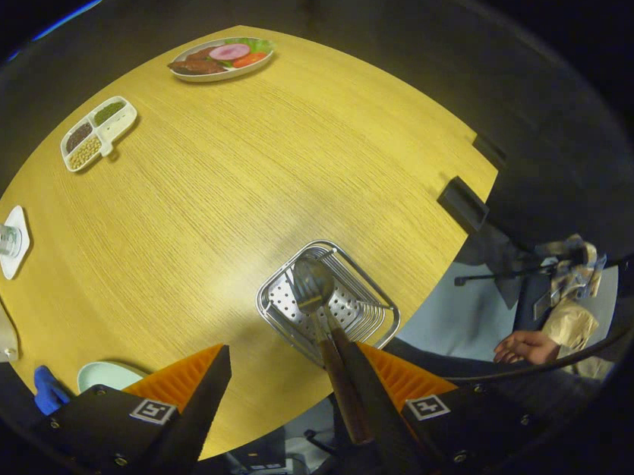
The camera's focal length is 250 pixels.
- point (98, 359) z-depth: 190 mm
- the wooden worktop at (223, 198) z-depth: 264 mm
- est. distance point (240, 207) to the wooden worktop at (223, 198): 25 mm
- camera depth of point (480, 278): 1083 mm
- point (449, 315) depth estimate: 1036 mm
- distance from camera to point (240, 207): 263 mm
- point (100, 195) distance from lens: 249 mm
